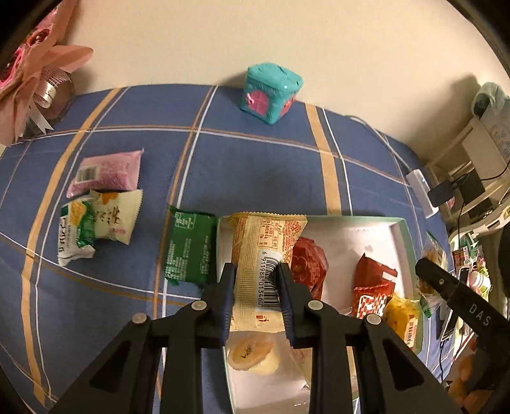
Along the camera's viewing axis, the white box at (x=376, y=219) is 10 inches out.
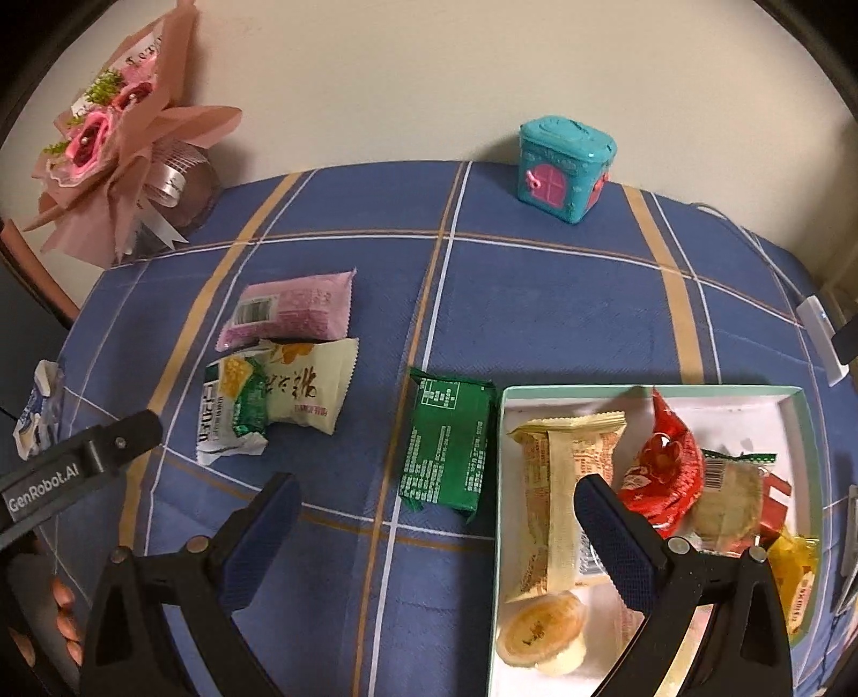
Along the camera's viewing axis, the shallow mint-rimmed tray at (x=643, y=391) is 7 inches out.
